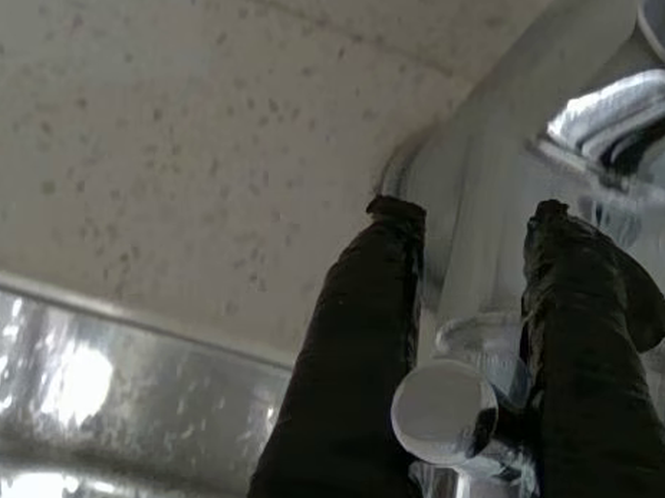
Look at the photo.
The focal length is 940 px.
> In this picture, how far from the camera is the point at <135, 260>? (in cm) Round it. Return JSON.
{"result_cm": 20}
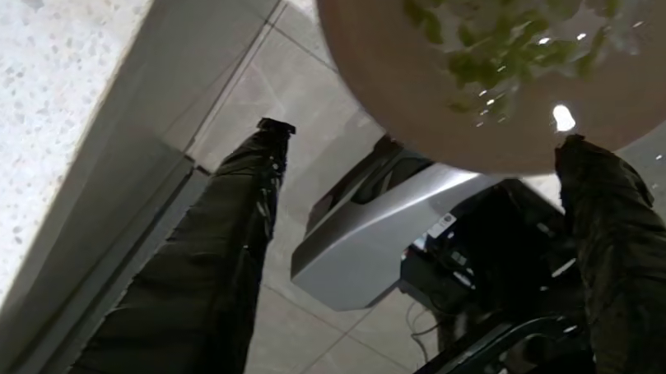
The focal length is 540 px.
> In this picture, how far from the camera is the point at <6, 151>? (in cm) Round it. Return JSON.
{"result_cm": 26}
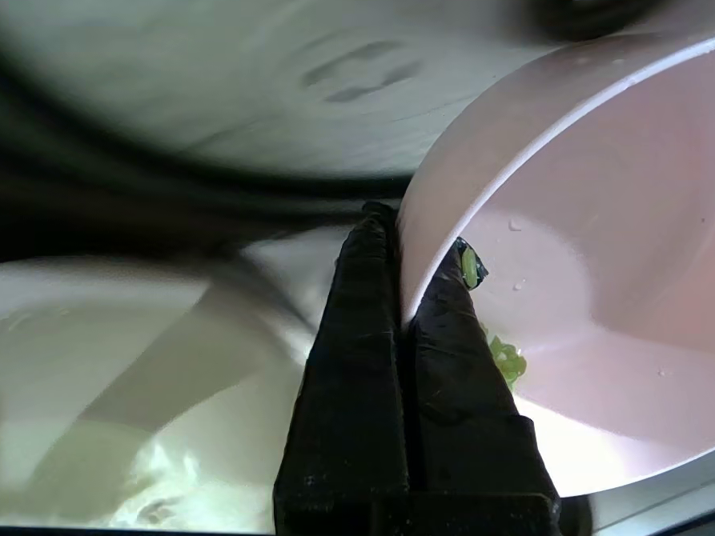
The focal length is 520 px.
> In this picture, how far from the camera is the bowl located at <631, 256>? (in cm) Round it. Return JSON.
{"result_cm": 16}
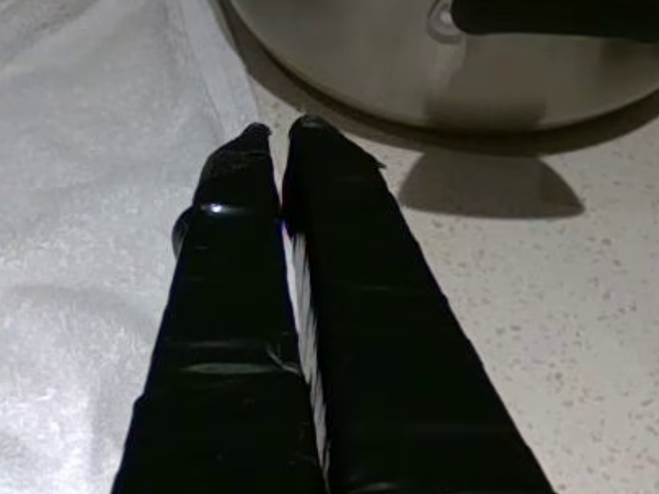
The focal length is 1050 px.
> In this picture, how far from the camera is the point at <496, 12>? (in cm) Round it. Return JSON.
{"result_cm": 34}
